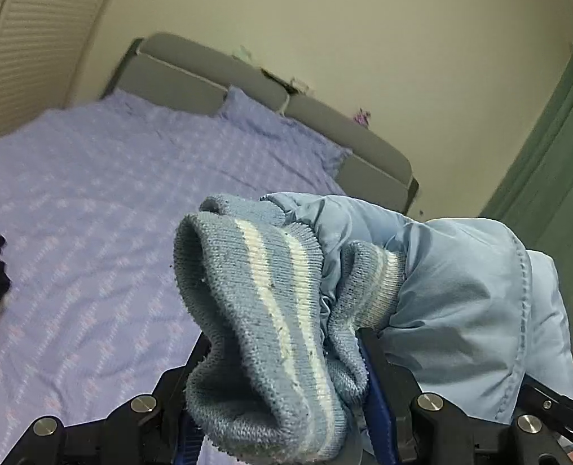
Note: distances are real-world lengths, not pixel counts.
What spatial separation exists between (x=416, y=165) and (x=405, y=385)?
2365 mm

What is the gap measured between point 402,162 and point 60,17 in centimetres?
222.8

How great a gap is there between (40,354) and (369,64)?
218.4 cm

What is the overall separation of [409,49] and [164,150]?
65.60 inches

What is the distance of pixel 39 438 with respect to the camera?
0.058m

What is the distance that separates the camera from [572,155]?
1.545 m

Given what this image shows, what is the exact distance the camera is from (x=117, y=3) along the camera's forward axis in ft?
5.531

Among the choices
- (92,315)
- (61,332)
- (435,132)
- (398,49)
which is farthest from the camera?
(435,132)

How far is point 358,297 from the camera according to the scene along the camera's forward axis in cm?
11.8

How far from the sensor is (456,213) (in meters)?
2.371

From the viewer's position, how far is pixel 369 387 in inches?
3.73

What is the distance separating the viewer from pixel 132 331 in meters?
0.546

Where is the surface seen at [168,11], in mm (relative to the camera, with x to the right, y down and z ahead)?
(-727, -1387, 1752)

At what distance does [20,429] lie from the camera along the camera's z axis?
303mm

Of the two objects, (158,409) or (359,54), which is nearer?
(158,409)

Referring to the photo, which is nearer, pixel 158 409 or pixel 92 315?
pixel 158 409

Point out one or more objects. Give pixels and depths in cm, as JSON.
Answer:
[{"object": "bed", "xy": [110, 205], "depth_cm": 79.3}, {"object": "striped knit cuffs", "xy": [256, 317], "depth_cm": 8.8}]

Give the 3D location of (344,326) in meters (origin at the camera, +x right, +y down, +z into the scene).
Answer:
(0.019, 0.031, 0.112)
